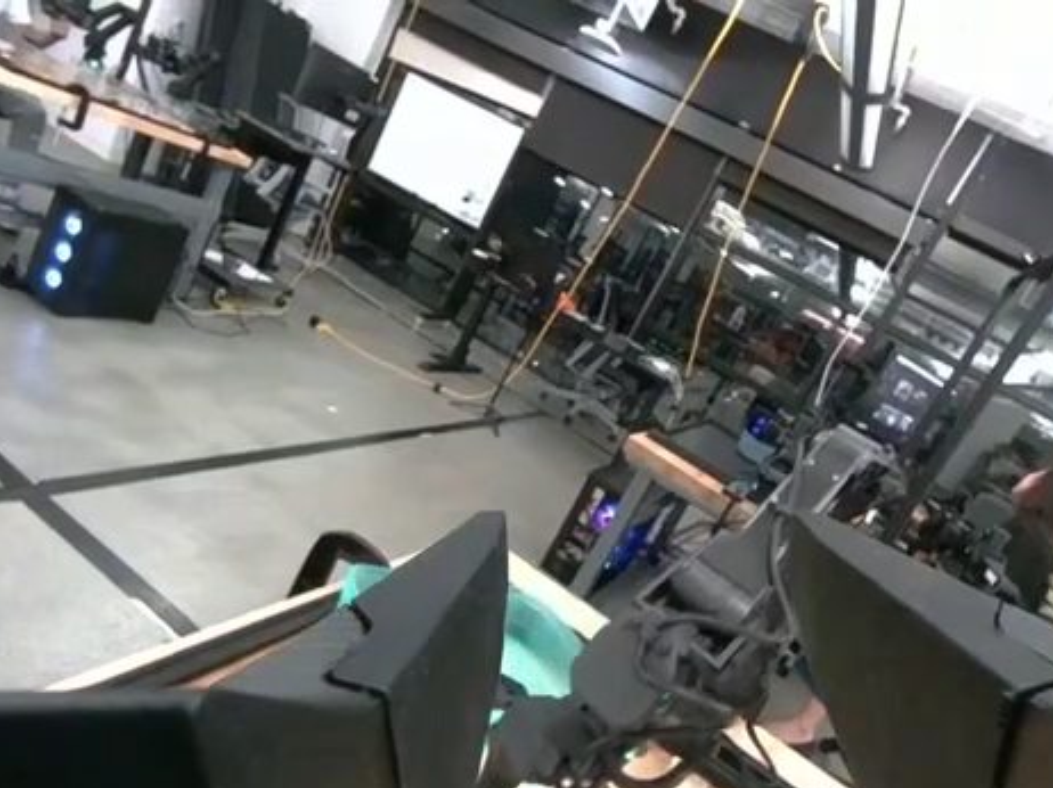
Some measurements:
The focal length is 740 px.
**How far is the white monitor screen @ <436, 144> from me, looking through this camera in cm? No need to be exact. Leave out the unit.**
365

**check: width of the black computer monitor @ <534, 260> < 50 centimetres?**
Yes.

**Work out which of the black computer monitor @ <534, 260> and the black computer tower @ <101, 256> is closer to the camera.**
black computer tower

